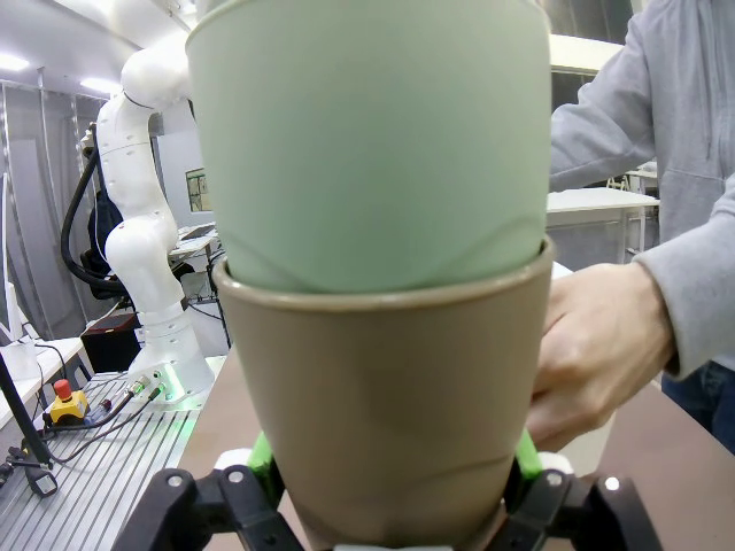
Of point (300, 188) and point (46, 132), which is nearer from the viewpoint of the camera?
point (300, 188)

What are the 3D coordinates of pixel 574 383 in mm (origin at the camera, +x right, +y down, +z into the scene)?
(93, 42, 167)

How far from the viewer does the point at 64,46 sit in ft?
7.957

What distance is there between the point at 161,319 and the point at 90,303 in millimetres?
3940

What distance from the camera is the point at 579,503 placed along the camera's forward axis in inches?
3.28

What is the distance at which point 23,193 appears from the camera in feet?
8.911

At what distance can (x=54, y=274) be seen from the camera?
3.187 meters

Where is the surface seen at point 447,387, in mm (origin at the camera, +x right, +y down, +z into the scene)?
(14, 16, 68)

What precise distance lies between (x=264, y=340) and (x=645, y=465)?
422 mm

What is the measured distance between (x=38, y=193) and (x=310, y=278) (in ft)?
14.206

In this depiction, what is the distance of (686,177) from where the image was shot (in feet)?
1.405

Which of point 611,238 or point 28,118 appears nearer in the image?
point 611,238

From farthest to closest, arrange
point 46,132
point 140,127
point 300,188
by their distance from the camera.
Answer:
point 46,132 → point 140,127 → point 300,188

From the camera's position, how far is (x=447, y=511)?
0.084m

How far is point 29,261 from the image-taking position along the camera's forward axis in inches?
109.74

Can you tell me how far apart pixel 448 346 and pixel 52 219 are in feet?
14.599

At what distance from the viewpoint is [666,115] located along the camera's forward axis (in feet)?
1.441

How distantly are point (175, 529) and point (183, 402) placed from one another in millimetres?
818

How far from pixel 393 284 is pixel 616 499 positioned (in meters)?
0.074

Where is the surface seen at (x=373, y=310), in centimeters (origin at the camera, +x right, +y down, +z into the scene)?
(0.1, 0.3, 6.1)

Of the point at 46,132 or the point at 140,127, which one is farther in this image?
the point at 46,132

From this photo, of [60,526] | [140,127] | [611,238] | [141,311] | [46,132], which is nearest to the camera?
[60,526]

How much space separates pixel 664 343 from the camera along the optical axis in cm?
17.1
